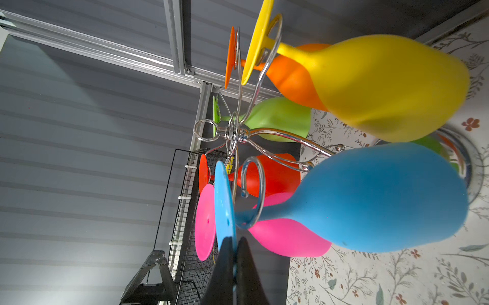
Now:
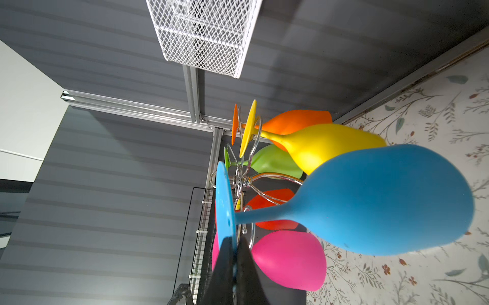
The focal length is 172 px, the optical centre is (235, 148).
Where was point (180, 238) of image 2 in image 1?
[160, 203]
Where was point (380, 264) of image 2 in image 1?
hidden
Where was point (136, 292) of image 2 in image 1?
[110, 259]
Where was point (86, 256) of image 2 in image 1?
[47, 221]
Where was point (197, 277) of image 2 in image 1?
[178, 243]
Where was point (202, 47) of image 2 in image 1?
out of view
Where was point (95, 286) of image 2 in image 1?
[60, 252]
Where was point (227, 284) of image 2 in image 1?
on the gripper
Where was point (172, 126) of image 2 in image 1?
[150, 76]
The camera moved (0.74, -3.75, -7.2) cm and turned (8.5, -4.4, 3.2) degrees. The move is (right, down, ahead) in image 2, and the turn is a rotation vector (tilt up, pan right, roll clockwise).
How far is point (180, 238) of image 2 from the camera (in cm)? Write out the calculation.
Match in image 1: (160, 203)
Lens distortion: small, but non-square pixels can throw off triangulation
Estimated depth ≈ 58.6 cm
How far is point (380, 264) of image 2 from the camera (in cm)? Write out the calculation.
Match in image 1: hidden, so can't triangulate
Estimated depth ≈ 35.2 cm
